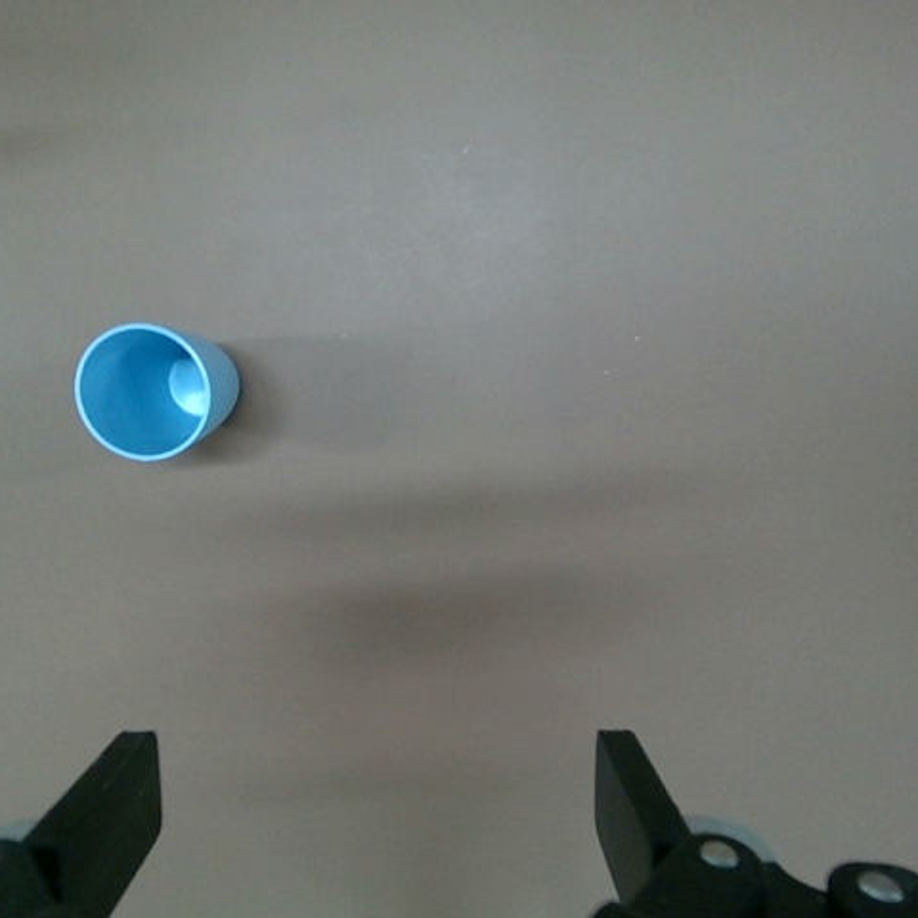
Along where the gripper points, the separation between its tips and the blue cup is 0.35 m.
The lateral offset of the blue cup from the gripper fingertips is 0.17 m left.
In the gripper's frame, the blue cup sits relative to its pointing line, up or down, at 0.09 m up.
